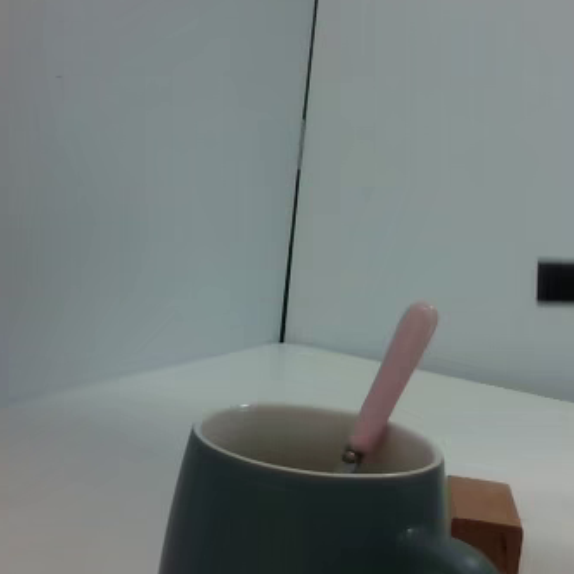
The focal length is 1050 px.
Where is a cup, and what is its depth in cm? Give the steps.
Position in the image: (308, 573)
Edge pixels: (165, 544), (462, 544)
Apparent span = 462 - 165 = 297 px
Physical span ≈ 9.0 cm
Distance from the camera = focal length × physical span / apparent span = 1050 × 9.0 / 297 = 31.8 cm
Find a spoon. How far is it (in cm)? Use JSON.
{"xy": [386, 389], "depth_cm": 34.0}
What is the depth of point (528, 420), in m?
0.747
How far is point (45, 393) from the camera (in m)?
0.691
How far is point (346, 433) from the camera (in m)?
0.356
